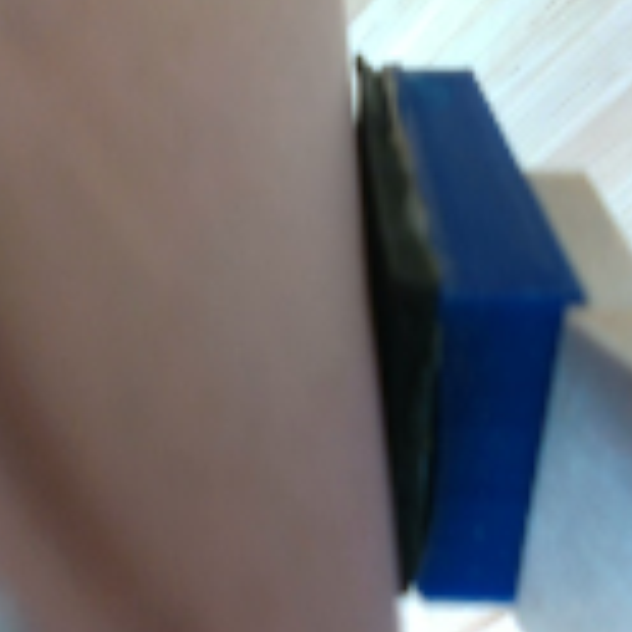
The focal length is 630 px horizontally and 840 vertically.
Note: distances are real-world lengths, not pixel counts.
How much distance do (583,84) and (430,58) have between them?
75 millimetres

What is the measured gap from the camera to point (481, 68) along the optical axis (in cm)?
29.7

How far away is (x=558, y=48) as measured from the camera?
0.295 meters

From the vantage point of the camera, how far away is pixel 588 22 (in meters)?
0.290

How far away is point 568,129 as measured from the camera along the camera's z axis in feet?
1.021

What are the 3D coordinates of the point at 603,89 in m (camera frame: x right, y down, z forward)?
(0.138, -0.081, 0.304)

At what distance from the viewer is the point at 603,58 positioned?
0.975ft

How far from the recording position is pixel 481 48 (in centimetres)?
29.3

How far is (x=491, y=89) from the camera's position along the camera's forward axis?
0.988 ft

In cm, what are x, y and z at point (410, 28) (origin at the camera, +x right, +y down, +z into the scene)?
(4.3, -9.8, 28.8)

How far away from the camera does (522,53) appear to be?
0.968 ft

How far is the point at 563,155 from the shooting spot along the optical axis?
0.317 meters

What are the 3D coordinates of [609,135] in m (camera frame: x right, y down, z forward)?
(0.145, -0.067, 0.313)
